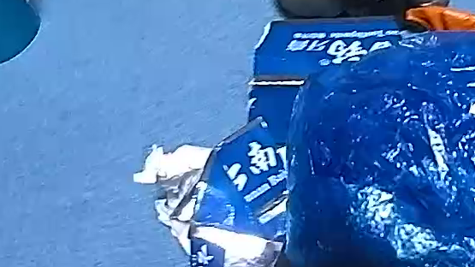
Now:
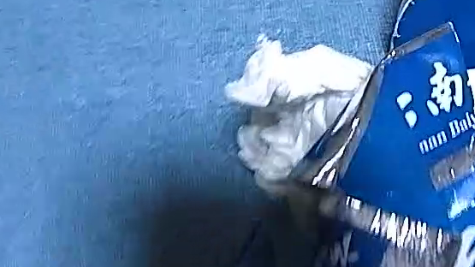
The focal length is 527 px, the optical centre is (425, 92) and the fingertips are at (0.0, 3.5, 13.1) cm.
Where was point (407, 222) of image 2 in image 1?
[241, 236]
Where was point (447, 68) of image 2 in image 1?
[260, 145]
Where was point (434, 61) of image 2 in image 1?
[250, 142]
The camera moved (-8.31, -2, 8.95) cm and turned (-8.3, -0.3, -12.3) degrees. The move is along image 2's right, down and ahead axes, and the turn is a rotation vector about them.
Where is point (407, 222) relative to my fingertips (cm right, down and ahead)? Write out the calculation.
Same point in image 1: (241, 236)
Lens distortion: too large to triangulate
Depth ≈ 12.6 cm
Right of the camera = (x - centre x) · depth / focal length = (407 - 425) · 12.6 / 527 = -0.4 cm
Down from the camera = (y - centre y) · depth / focal length = (222 - 92) · 12.6 / 527 = 3.1 cm
Offset = (right, down, depth) - fingertips = (-0.4, 3.1, 12.6) - (0.0, 3.5, 13.1) = (-0.4, -0.4, -0.5) cm
Between the fingers? yes
